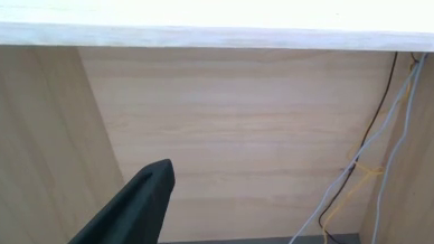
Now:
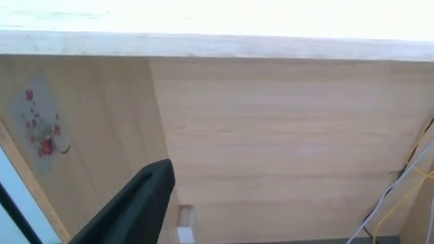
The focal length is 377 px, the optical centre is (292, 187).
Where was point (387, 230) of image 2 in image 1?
[345, 227]
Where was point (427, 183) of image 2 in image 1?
[378, 180]
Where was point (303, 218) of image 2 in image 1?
[258, 216]
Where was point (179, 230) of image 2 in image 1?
hidden
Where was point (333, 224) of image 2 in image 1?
[290, 221]
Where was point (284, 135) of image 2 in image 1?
[227, 132]
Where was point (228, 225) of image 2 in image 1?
[183, 222]
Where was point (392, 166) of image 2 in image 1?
[340, 163]
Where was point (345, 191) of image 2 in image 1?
[296, 189]
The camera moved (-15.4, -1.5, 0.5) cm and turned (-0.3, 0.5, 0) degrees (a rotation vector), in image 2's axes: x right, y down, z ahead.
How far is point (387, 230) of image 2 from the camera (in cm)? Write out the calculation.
Match in image 1: (345, 227)
Lens distortion: small
With the camera's turn undone = (345, 227) rotated by (0.3, -0.5, 0) degrees = (342, 225)
Parallax in x = 342 - 387 = -45 px
Pixels from centre = 342 - 292 = 50 px
Depth = (focal length · move right - pixels from centre · move ahead) / parallax = (377 · (-15.4) - 50 · 0.5) / (-45) = (-5805.8 - 25) / (-45) = -5830.8 / (-45) = 129.6 cm
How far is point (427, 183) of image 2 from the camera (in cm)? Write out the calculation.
Match in image 1: (378, 180)
Lens distortion: small
With the camera's turn undone = (378, 180) rotated by (0.3, -0.5, 0) degrees = (375, 178)
Parallax in x = 375 - 427 = -52 px
Pixels from centre = 375 - 292 = 83 px
Depth = (focal length · move right - pixels from centre · move ahead) / parallax = (377 · (-15.4) - 83 · 0.5) / (-52) = (-5805.8 - 41.5) / (-52) = -5847.3 / (-52) = 112.4 cm
